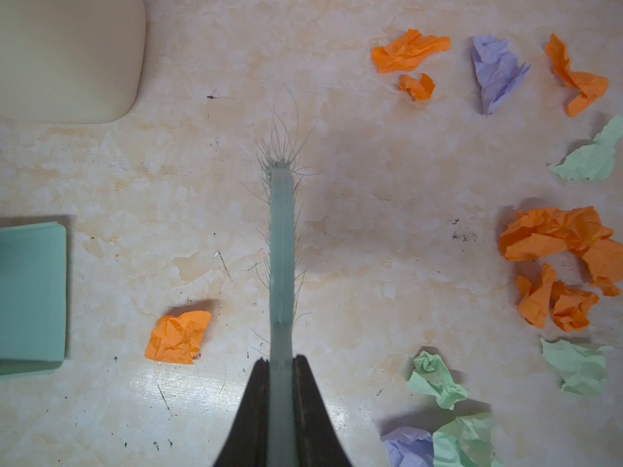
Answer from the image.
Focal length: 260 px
Could you estimate how far the spot at x=245, y=67 is from the camera? Measure in centimeters.
Answer: 31.0
Please verify whether the lens is less than 20 cm from the spot at x=333, y=97. Write 1 for yes and 0 for no.
Answer: 0
distance camera the spot at x=68, y=237
Measure in centimeters.
Answer: 26.5
